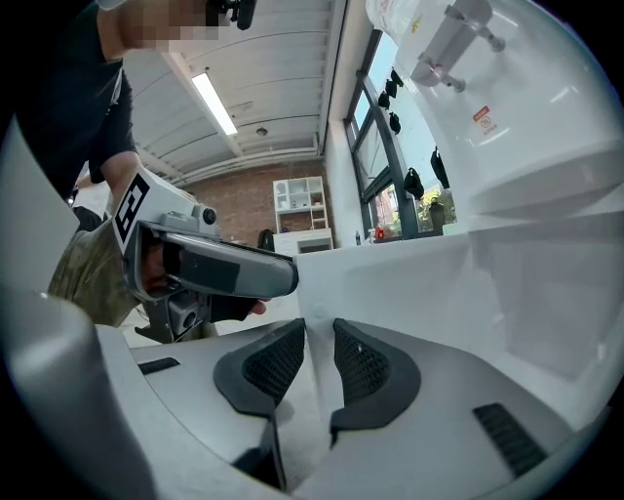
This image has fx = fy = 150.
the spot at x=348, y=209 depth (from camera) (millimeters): 2063
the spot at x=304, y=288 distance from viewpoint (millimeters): 110
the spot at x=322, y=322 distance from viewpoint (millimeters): 110
